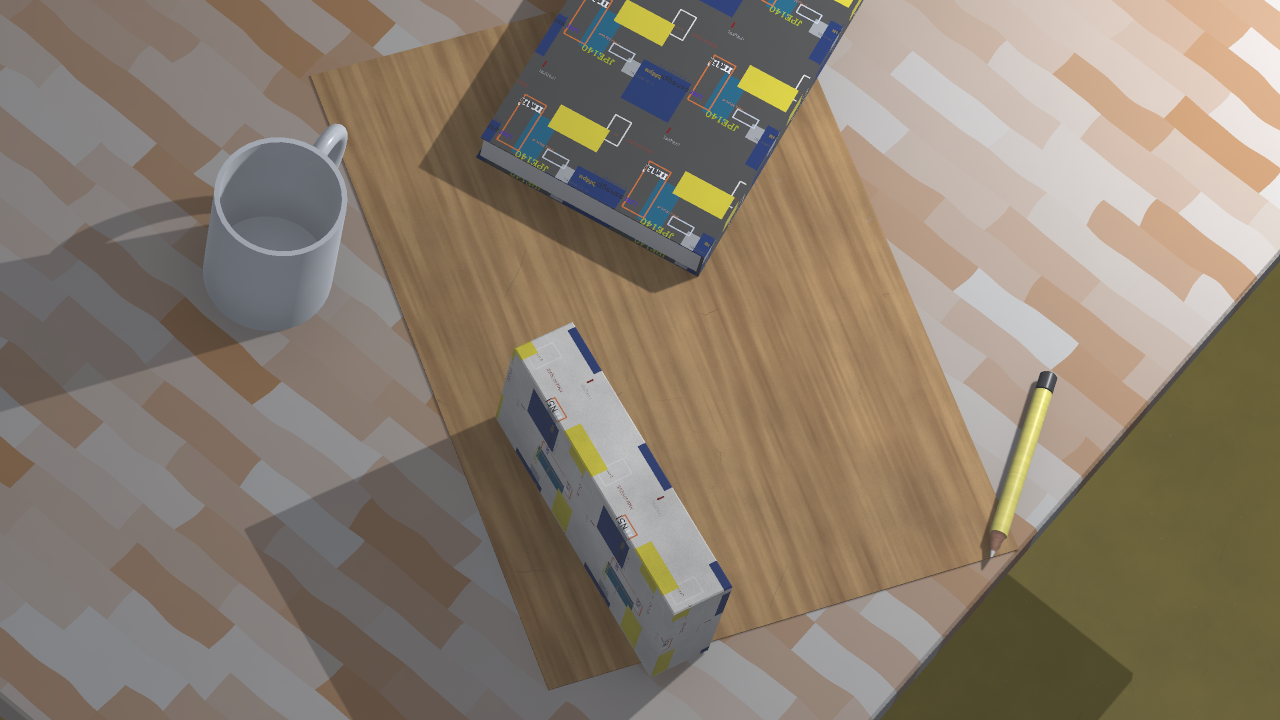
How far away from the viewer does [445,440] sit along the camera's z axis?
2.983m

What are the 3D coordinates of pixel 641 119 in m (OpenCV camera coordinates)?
(0.001, -0.137, 3.059)

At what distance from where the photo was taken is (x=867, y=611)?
2974 millimetres

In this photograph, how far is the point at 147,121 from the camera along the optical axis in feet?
9.985

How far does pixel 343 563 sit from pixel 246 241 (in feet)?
0.609

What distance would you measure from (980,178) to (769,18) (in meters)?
0.153

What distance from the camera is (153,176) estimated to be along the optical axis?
119.25 inches

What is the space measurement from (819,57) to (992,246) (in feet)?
0.485

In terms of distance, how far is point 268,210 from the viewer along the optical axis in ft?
9.898

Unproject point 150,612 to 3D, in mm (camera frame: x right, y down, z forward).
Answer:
(-266, 137, 2915)

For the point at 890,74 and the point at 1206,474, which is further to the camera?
the point at 1206,474

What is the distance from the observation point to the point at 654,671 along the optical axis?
2.930 meters

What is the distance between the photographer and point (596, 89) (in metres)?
3.063

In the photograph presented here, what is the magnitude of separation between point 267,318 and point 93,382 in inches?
4.04

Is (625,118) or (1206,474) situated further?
(1206,474)

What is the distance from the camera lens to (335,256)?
2965 mm

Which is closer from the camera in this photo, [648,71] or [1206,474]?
[648,71]
